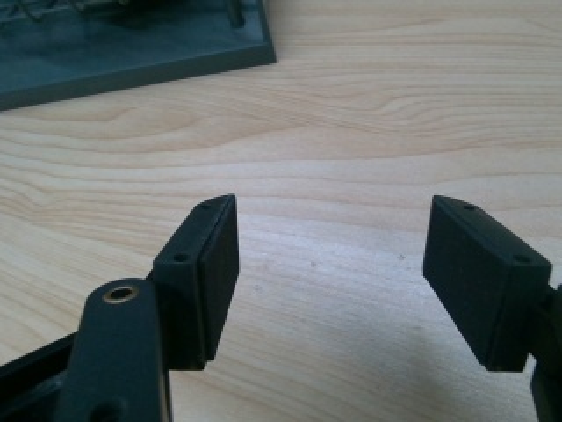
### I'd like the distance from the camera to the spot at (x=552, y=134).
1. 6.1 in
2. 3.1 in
1

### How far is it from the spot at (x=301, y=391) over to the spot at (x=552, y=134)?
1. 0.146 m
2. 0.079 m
1

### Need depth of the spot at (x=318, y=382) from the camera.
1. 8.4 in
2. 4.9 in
2

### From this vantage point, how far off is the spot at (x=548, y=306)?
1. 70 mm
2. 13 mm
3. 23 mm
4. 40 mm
1

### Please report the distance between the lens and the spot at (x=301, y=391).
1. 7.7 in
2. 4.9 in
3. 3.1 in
2

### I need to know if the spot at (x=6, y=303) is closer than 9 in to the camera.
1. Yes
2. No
1

